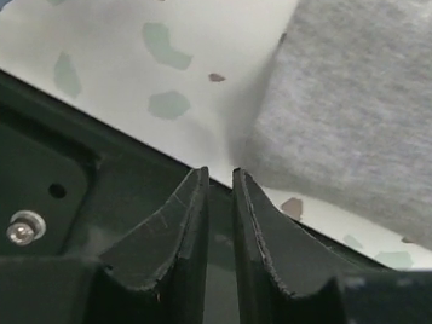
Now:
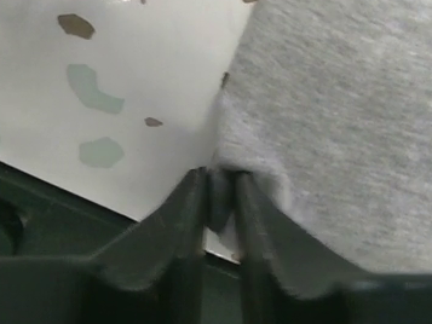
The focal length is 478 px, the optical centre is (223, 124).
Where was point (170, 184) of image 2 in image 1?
[228, 135]
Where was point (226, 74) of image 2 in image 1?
[284, 34]
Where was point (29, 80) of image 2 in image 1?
[110, 36]
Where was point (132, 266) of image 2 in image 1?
on the gripper
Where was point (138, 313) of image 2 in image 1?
on the gripper
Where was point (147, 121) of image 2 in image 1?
[211, 77]
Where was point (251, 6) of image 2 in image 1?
out of view
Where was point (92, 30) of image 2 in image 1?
out of view
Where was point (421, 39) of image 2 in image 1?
out of view
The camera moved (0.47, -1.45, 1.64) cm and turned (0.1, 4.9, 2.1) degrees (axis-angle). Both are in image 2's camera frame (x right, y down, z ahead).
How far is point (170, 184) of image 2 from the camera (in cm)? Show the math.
Same point in image 1: (228, 135)
Lens distortion: small
With the camera's turn undone = (228, 135) rotated by (-0.1, -4.9, -2.1) degrees = (187, 136)
Shift in y = 136 - 184 = -48 px
Pixels from centre = 136 - 124 = 12 px
Depth = (focal length * move down - pixels from centre * move ahead) / shift = (478 * (-1.45) - 12 * 1.64) / (-48) = (-693.1 - 19.68) / (-48) = -712.78 / (-48) = 14.8 cm
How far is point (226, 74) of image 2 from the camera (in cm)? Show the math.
Same point in image 1: (284, 34)
Lens distortion: small
With the camera's turn undone = (284, 34) rotated by (-0.1, -4.9, -2.1) degrees = (240, 34)
Shift in y = 34 - 74 = -40 px
Pixels from centre = 34 - 124 = -90 px
Depth = (focal length * move down - pixels from centre * move ahead) / shift = (478 * (-1.45) - (-90) * 1.64) / (-40) = (-693.1 - (-147.6)) / (-40) = -545.5 / (-40) = 13.6 cm
